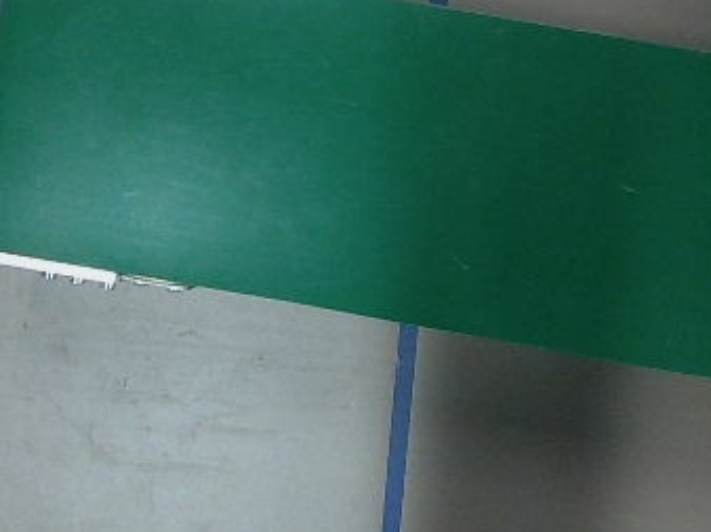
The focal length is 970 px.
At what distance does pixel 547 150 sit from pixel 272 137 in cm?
12.9

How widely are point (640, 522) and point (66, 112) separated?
369 millimetres

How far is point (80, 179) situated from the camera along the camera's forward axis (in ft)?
1.501

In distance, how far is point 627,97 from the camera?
0.452 meters

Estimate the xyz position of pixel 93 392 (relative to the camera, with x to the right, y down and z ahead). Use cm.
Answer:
(-14.4, 6.9, 53.8)

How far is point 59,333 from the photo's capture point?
536 mm

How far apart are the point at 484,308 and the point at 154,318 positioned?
18.8cm

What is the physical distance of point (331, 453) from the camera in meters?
0.537

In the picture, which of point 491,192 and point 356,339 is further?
point 356,339

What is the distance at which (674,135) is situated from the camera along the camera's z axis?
45.3 centimetres

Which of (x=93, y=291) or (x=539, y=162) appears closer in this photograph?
(x=539, y=162)

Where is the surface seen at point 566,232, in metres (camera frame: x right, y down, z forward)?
(0.099, -0.016, 0.455)

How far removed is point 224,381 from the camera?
53.6 cm

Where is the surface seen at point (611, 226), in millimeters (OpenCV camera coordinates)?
(119, -19, 455)

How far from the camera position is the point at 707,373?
0.458 meters

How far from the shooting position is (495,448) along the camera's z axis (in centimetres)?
53.5

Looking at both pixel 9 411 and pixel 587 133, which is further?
pixel 9 411

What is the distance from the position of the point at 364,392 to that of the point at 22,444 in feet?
0.629

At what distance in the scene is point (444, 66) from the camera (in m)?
0.452

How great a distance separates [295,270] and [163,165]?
0.080 meters

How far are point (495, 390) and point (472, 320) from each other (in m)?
0.091
